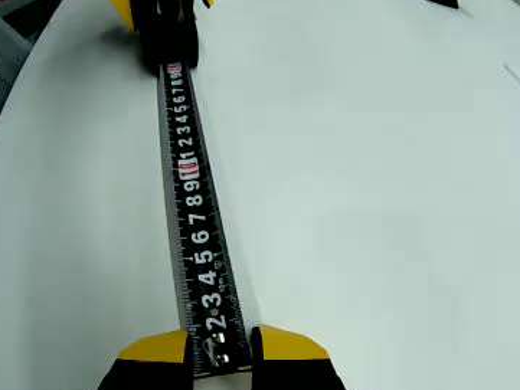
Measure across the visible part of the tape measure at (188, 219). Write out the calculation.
Real size ≈ 2.5 cm
Edge pixels: (169, 224), (220, 213)
Apparent size = √((220 − 169)² + (224 − 213)²) = 52 px
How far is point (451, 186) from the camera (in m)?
0.158
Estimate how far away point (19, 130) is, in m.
0.214
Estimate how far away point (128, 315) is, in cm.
13.1
